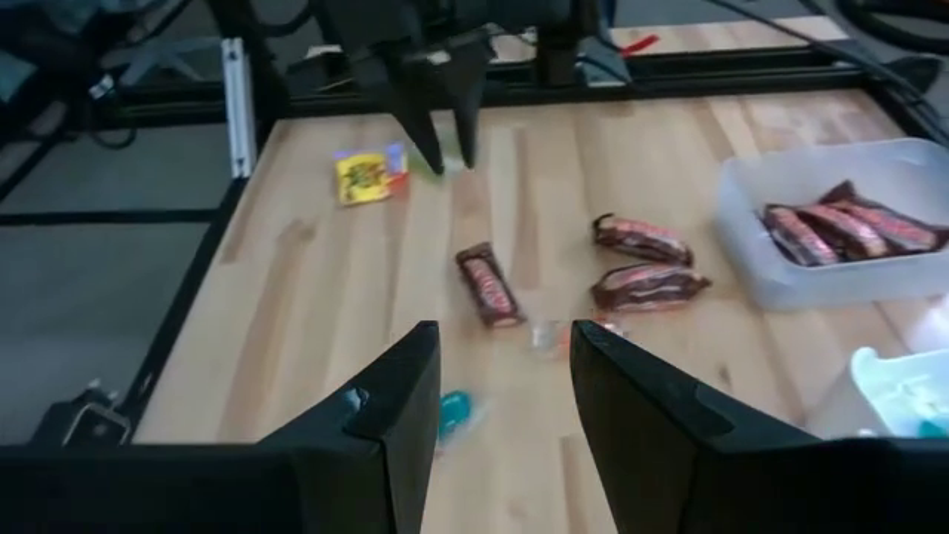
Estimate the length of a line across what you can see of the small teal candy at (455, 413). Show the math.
True span ~ 2.7 cm
Opposite edges: (455, 392), (455, 430)
Span in pixels = 430 - 392 = 38 px
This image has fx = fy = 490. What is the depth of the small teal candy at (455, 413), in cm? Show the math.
Distance from the camera = focal length * true span / span in pixels = 490 * 2.7 / 38 = 34.8 cm
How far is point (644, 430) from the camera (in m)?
0.073
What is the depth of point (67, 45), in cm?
55.9
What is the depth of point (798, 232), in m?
0.409
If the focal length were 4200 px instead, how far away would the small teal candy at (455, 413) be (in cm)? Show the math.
Distance from the camera = focal length * true span / span in pixels = 4200 * 2.7 / 38 = 298.4 cm
